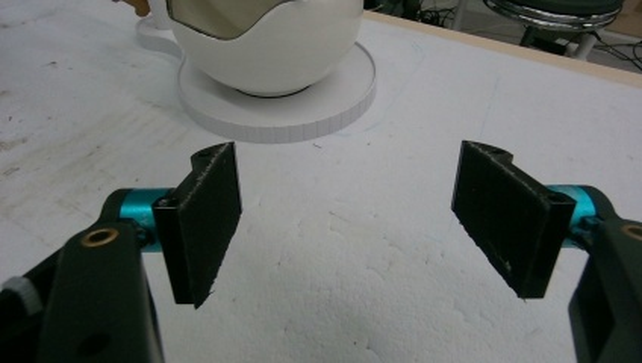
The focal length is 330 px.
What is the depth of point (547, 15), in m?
0.791
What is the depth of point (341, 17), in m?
0.201
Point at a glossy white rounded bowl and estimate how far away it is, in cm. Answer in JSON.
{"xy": [268, 62], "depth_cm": 20.1}
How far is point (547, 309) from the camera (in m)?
0.158
